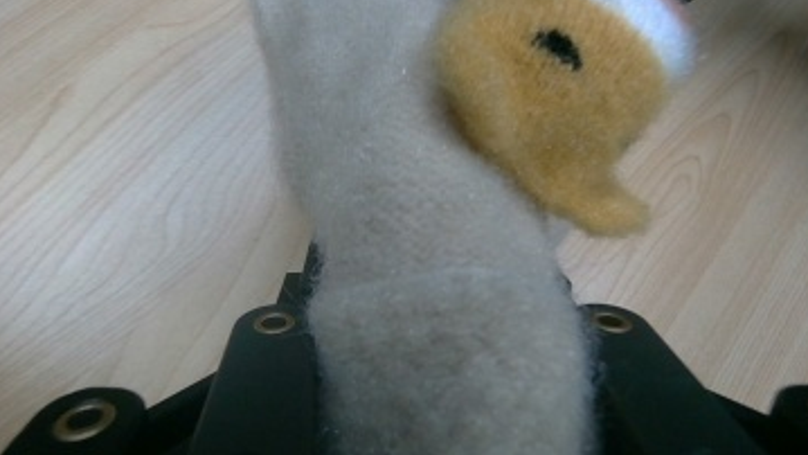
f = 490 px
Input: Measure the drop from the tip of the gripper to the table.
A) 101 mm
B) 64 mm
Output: A) 101 mm
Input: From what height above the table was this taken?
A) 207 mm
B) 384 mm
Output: A) 207 mm
